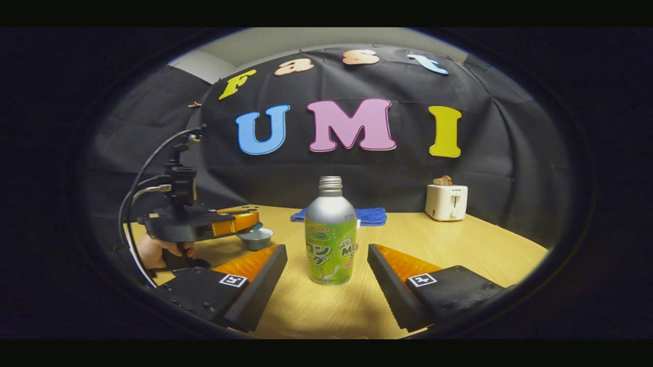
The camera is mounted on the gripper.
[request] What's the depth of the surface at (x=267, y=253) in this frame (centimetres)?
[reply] 12.7 cm
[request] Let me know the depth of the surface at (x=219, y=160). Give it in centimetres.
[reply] 68.2 cm
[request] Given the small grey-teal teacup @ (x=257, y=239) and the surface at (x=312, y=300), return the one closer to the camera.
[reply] The surface at (x=312, y=300)
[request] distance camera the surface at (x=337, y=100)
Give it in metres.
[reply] 0.582 m
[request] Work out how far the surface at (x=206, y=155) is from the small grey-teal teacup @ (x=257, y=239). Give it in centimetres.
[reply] 70.3 cm
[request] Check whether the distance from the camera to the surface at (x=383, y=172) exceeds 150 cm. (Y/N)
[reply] N
